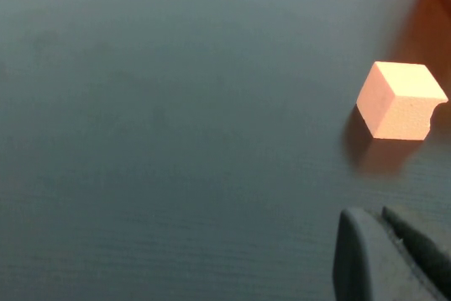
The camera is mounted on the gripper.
To grasp the orange cube seen at 400,101, what opening width is needed? (Unit: centimeters) Tell me briefly. -> To grasp the orange cube seen at 400,101, the gripper must open about 5.1cm.
Looking at this photo, what's the depth of the orange cube seen at 400,101? (Unit: centimeters) Tell me briefly. -> Relative to the camera, the orange cube seen at 400,101 sits at a depth of 31.8cm.
